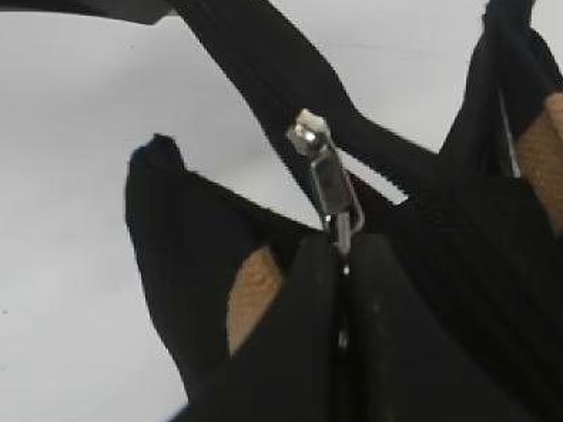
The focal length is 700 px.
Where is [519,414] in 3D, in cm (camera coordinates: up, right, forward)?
(-2.1, 2.4, 7.1)

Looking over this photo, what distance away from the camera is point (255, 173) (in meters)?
0.346

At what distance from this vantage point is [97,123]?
1.231 ft

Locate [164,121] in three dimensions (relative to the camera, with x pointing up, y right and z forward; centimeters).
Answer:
(4.6, -6.0, 36.8)

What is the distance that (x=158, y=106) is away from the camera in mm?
372

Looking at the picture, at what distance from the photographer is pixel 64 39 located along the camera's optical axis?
40.3cm

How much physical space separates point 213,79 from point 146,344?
5.49 inches

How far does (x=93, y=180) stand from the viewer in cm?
36.2

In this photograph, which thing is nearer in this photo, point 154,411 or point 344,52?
point 154,411

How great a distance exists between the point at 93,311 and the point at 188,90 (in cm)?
12.1

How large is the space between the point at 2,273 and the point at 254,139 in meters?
0.133

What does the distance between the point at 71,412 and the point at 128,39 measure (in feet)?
0.643

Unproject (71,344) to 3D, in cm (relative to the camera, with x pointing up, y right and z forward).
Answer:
(-5.8, -9.2, 32.9)

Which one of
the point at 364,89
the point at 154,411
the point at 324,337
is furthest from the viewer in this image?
the point at 364,89

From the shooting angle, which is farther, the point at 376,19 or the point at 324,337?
the point at 376,19

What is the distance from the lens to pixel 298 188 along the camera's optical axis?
1.108 ft

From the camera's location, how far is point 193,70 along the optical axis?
1.239ft

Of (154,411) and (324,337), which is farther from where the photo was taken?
(154,411)

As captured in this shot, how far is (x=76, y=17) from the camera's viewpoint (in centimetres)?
40.8

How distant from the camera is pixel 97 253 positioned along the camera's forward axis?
1.131ft

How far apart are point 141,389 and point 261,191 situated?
101 mm

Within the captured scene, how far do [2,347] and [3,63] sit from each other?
16.1 centimetres

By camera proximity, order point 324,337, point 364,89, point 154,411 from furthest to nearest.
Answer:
point 364,89, point 154,411, point 324,337
